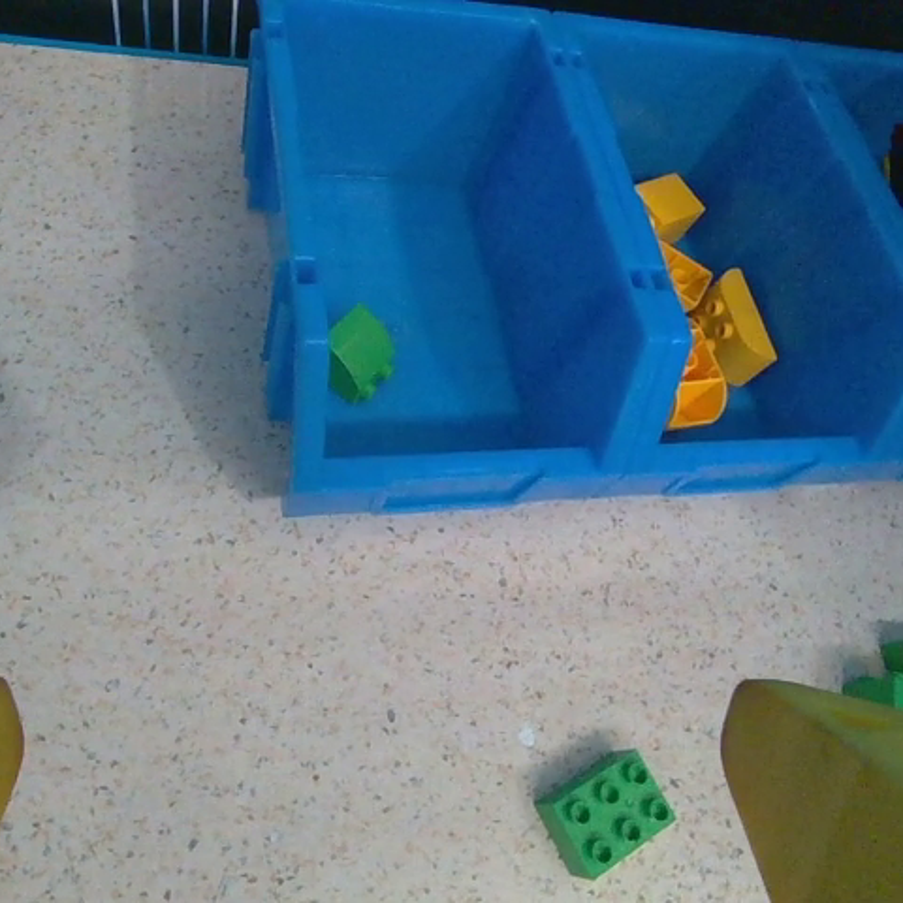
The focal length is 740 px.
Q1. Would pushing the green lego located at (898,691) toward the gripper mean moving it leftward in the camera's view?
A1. yes

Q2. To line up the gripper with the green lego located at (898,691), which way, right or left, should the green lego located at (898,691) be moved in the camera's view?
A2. left

